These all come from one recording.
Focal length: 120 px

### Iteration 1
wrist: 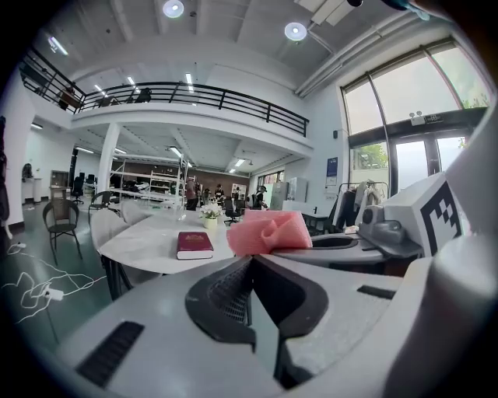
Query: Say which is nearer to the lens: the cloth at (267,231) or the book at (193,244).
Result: the cloth

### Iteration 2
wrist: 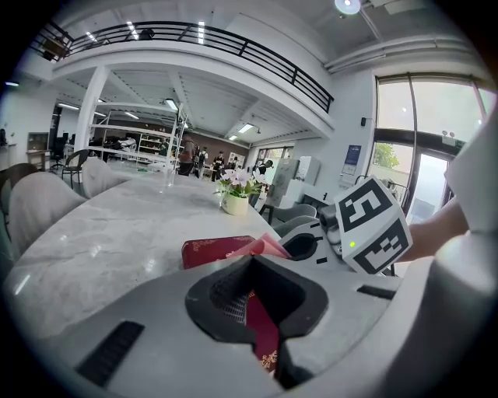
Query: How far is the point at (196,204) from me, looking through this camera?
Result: 0.47 meters
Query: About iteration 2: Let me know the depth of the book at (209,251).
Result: 0.19 meters
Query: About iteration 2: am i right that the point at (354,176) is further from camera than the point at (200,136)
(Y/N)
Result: N
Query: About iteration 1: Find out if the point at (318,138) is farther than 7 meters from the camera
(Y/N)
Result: N
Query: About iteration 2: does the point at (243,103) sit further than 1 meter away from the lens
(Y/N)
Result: Y
